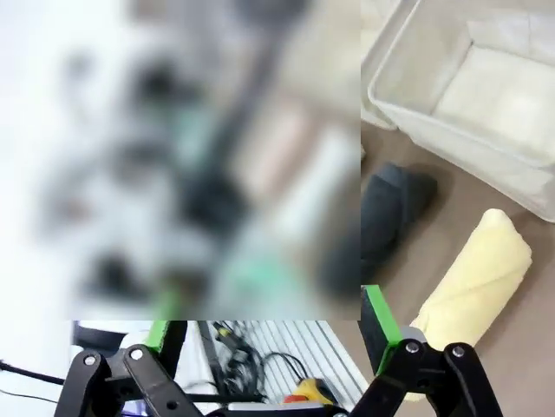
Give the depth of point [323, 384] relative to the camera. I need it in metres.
0.622 m.
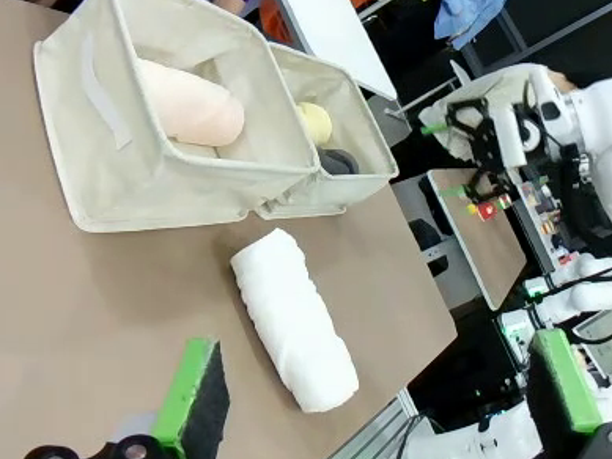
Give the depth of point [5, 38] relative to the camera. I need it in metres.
0.510 m.
